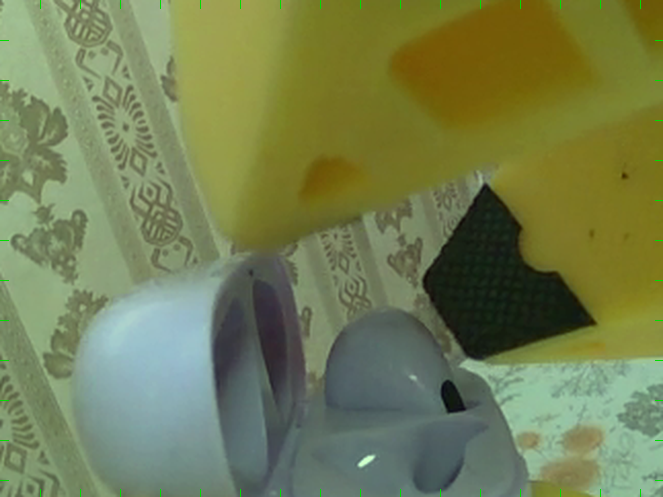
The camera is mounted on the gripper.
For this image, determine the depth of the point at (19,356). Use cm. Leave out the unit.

48.5

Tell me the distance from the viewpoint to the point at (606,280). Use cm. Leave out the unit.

8.8

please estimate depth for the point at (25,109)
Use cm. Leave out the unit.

48.8

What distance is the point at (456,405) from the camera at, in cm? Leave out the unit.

7.8

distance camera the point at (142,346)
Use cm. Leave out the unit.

6.3

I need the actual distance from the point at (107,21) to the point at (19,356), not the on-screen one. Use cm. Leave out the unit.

21.5

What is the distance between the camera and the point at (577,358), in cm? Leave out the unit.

9.3

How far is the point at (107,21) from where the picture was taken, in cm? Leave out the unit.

52.0

